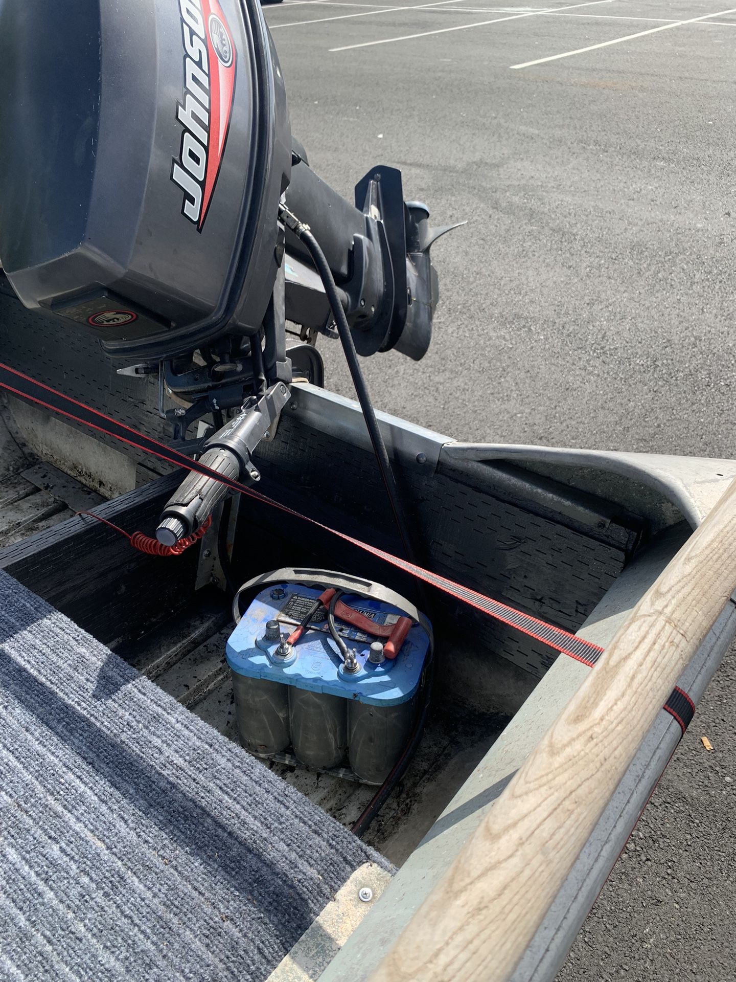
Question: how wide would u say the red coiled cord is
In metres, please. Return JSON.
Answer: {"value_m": 0.02}

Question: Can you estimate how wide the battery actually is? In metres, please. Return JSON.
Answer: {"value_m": 0.26}

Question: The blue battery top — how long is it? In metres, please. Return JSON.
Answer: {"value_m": 0.24}

